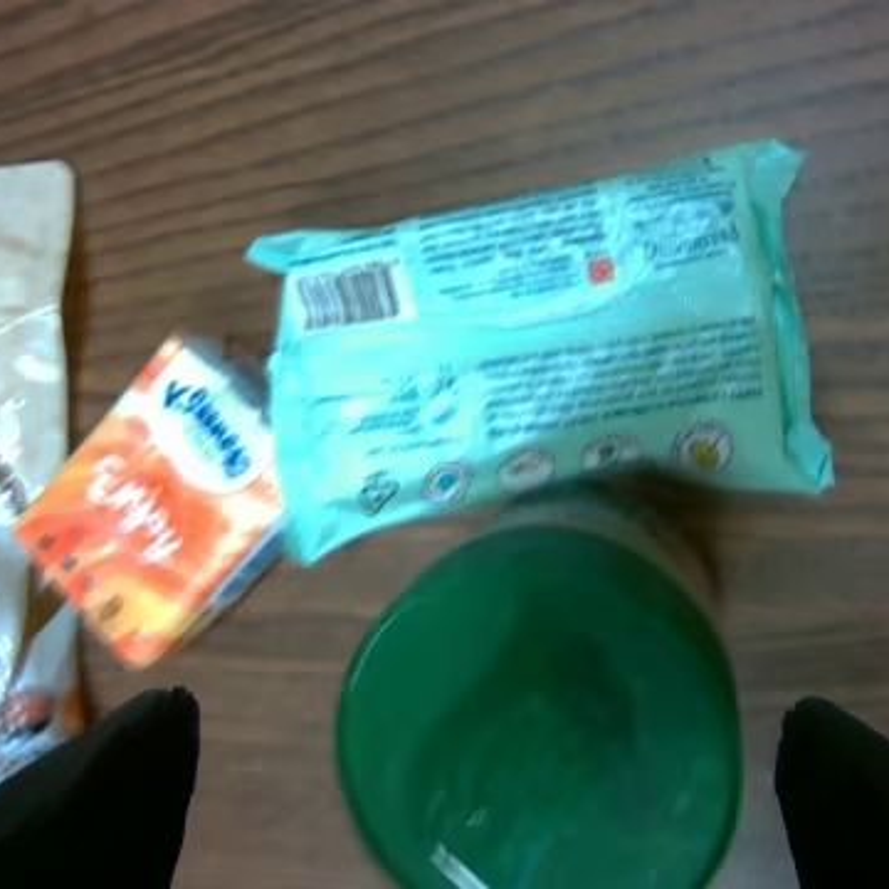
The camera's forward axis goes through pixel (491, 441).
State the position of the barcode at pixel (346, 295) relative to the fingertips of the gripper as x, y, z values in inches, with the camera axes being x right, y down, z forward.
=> -1.3, -2.7, 3.6
